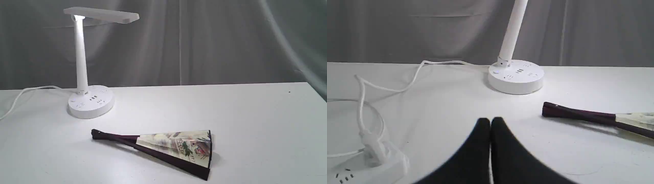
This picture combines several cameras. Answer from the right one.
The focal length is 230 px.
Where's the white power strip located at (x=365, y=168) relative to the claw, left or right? Hmm, left.
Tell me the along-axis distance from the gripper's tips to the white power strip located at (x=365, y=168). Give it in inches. Around 5.9 inches to go.
